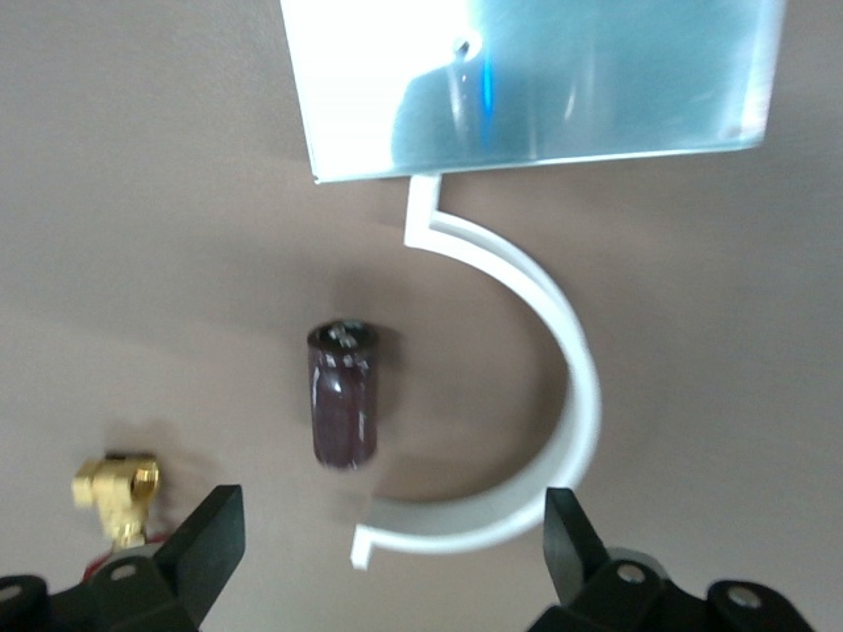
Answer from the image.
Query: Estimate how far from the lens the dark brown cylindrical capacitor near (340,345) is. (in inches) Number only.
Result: 8.3
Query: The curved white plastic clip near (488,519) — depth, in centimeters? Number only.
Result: 24.2
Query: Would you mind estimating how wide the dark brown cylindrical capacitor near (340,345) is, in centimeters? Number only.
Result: 2.7
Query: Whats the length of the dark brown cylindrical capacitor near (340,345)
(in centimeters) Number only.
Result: 6.6
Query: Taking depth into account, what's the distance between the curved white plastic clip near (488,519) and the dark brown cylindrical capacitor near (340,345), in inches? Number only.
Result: 4.4
